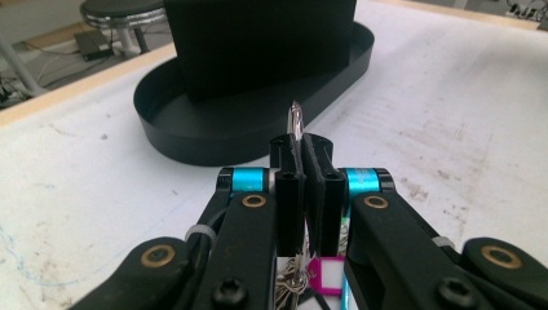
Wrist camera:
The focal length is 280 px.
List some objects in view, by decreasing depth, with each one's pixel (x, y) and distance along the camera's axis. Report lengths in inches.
- black box: [92, 45]; 72.6 in
- black box: [224, 47]; 10.5 in
- black oval tray: [239, 128]; 10.0 in
- pink key tag: [326, 273]; 6.3 in

